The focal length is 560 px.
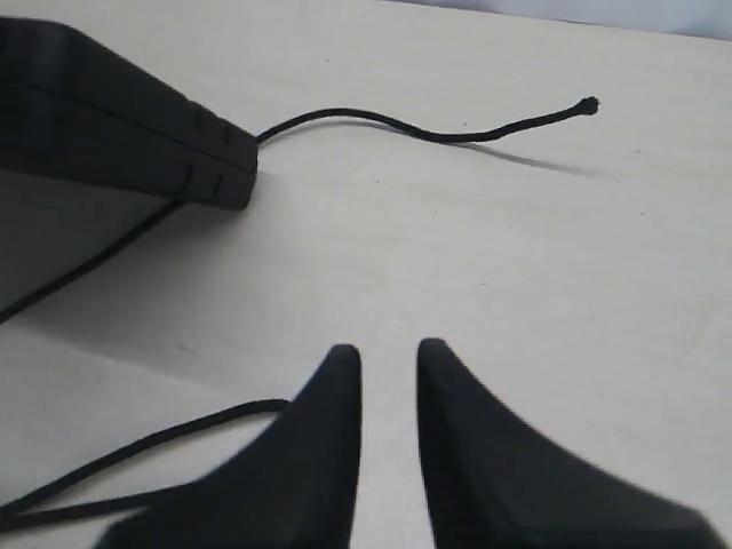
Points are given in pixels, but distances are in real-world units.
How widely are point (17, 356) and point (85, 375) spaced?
0.153 ft

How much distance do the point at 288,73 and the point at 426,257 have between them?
23.7 cm

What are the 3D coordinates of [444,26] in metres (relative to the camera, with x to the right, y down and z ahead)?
(0.080, -0.229, 0.574)

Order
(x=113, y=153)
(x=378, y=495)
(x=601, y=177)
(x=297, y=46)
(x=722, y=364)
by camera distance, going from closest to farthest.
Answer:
(x=113, y=153), (x=378, y=495), (x=722, y=364), (x=601, y=177), (x=297, y=46)

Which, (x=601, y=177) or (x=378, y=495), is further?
(x=601, y=177)

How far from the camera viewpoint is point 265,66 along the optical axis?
1.742 ft

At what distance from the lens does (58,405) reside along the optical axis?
33.8cm

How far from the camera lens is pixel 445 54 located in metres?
0.549

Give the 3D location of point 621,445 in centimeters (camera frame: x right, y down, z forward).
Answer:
(15.0, 11.3, 33.4)

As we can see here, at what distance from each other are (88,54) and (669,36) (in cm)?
55.0

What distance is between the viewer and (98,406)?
1.111ft

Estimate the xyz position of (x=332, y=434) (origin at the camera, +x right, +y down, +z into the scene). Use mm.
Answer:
(-5, 28, 86)

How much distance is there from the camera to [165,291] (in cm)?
38.5

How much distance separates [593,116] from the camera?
50.2 cm

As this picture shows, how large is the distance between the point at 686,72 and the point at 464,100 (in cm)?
22.0

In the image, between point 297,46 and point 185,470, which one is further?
point 297,46

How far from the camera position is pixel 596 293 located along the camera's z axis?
0.395 metres

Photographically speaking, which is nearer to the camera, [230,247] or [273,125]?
[230,247]

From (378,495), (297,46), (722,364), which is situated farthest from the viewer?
(297,46)

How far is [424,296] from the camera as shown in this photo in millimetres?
389

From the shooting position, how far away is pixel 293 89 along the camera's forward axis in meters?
0.513

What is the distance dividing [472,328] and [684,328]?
0.142 meters

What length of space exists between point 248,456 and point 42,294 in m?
0.368
